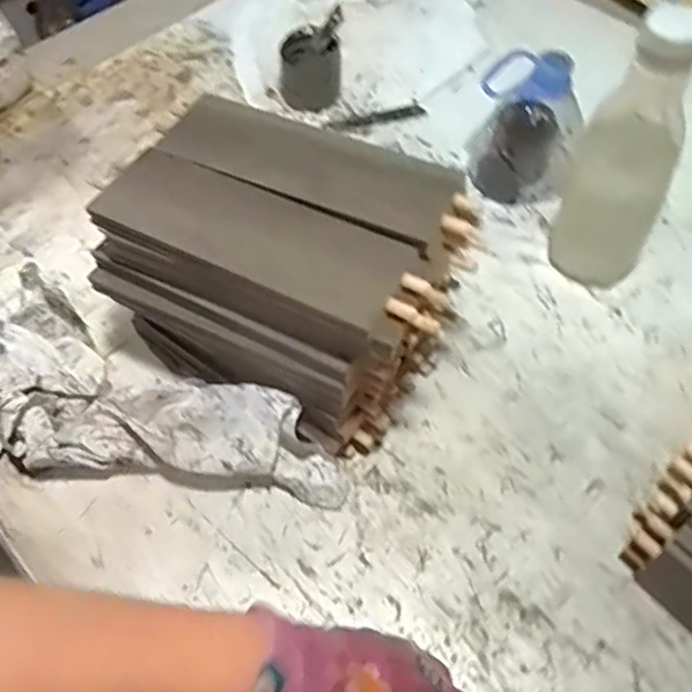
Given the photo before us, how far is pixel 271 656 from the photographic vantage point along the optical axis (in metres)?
0.31

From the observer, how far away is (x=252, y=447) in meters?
0.49

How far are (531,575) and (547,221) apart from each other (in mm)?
334

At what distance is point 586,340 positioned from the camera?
22.89 inches

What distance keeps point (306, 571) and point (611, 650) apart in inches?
8.04

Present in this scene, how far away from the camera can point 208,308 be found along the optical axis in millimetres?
461

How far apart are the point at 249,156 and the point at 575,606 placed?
36.8cm

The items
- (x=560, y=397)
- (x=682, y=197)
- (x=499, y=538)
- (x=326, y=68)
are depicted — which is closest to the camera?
(x=499, y=538)

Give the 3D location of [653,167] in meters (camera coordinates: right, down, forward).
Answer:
(0.229, -0.134, 0.522)

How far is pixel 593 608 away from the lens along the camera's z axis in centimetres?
46.2

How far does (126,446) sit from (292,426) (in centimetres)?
12.3

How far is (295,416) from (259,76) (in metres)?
0.46

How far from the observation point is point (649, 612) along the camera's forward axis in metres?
0.46

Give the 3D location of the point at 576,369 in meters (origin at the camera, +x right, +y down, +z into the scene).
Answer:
(0.187, 0.019, 0.566)

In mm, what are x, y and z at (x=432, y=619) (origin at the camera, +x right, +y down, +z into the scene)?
(57, 180, 459)

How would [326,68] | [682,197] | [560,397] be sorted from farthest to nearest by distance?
[326,68] > [682,197] > [560,397]

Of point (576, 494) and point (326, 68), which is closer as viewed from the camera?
point (576, 494)

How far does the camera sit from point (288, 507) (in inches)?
19.94

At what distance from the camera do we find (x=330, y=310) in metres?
0.40

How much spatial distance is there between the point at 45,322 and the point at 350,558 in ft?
1.07

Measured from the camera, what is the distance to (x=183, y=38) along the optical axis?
0.83 meters

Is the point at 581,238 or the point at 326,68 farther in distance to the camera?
the point at 326,68
